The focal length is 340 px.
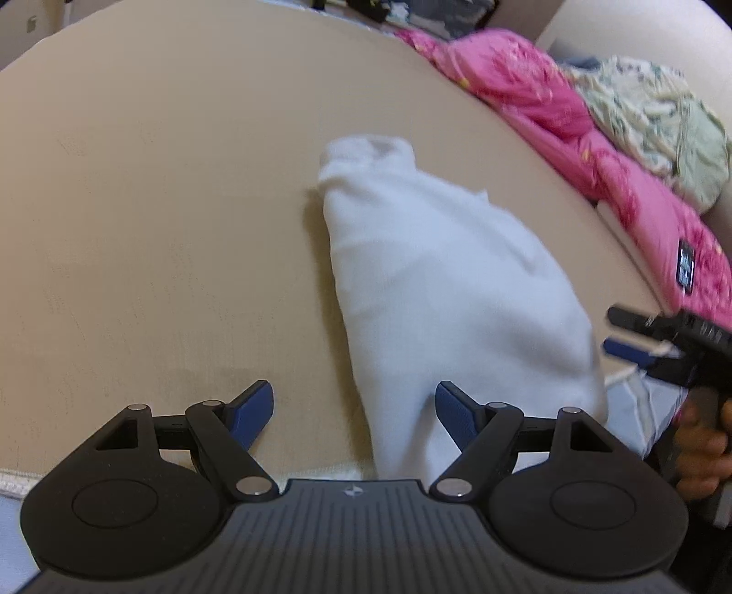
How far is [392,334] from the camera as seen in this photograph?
0.561 feet

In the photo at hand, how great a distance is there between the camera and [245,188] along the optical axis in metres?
0.238

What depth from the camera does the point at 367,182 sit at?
19.6cm

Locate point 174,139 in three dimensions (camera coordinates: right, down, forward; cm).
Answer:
(-15.7, -14.9, 24.0)

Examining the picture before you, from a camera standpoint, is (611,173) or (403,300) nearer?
(403,300)

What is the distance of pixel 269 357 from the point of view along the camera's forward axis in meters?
0.173

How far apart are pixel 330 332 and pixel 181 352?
0.271ft

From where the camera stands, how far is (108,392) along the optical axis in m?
0.126

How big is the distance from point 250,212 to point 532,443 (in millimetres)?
216

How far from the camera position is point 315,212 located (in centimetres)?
25.3

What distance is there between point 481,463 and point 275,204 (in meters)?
0.223

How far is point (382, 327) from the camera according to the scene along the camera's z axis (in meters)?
0.172

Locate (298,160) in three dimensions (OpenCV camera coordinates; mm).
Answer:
(-53, -137, 286)

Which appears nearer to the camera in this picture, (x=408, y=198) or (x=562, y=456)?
(x=562, y=456)

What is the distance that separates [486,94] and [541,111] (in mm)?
199

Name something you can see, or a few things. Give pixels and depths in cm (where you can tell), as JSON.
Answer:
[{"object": "tan bed", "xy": [160, 206], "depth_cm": 19.6}, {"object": "floral quilt", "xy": [654, 119]}, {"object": "pink blanket", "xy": [549, 101], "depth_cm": 86.5}, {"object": "white garment", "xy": [449, 297], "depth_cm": 17.6}]

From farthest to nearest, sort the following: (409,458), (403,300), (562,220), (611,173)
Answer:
1. (611,173)
2. (562,220)
3. (403,300)
4. (409,458)

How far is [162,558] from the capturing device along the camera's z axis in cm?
4.0
